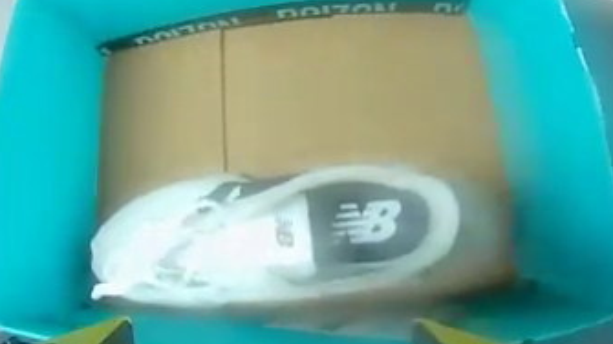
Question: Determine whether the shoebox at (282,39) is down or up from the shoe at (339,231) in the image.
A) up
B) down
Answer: A

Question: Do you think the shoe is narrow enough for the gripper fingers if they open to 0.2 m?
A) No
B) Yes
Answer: B

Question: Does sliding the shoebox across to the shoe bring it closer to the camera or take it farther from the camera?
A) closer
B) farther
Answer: A

